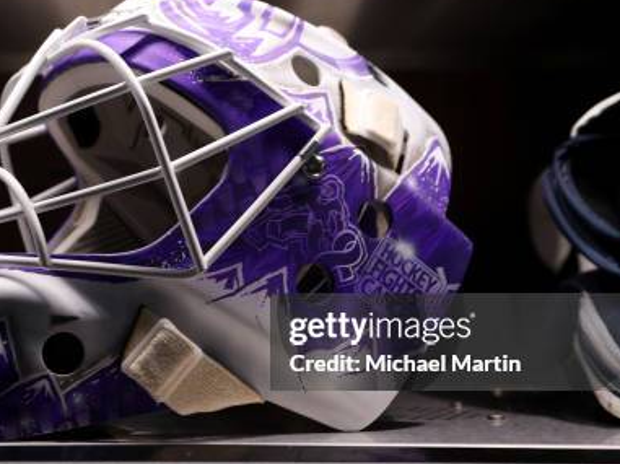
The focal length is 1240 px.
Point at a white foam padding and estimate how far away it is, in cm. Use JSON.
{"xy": [179, 370], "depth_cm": 64.4}
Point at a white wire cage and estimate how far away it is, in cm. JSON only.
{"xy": [152, 124], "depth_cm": 61.3}
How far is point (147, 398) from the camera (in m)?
0.660
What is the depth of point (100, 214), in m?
0.768
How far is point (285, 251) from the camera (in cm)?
66.3
